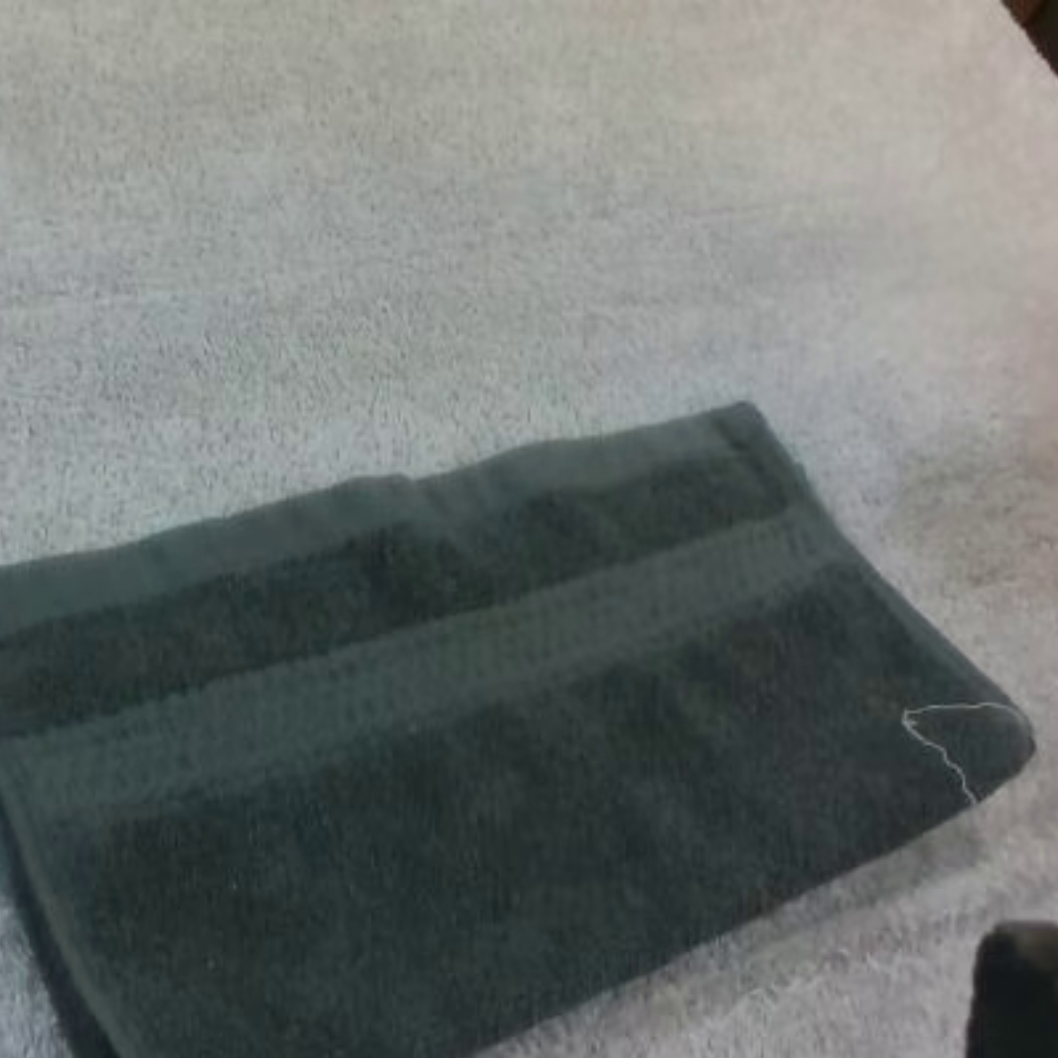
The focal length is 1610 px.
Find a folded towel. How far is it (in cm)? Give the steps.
Position in the image: (457, 767)
Edge pixels: (397, 477), (591, 996)
Size in the image = sqrt((591 - 397)**2 + (996 - 477)**2) = 554 px
Real size ~ 14.6 cm
Depth = focal length * real size / size in the image = 1610 * 14.6 / 554 = 42.4 cm
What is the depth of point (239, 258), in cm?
48.4
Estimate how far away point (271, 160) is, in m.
0.509
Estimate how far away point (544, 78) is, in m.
0.571
